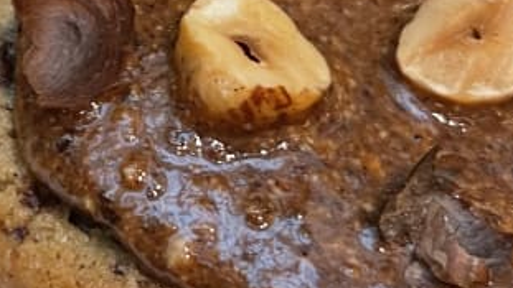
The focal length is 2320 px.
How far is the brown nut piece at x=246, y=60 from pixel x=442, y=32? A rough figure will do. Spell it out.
Two centimetres

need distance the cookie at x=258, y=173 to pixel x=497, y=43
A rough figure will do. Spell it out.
Three centimetres

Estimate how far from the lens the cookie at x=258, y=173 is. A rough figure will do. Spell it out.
Twenty-one centimetres

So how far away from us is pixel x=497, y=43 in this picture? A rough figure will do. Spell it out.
Twenty-two centimetres

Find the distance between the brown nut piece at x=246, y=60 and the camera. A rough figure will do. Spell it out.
Twenty-one centimetres

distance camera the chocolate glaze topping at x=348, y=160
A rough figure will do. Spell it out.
Twenty-one centimetres

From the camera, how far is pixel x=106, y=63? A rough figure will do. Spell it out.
Twenty-one centimetres

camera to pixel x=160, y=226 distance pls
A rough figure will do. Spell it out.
Twenty centimetres

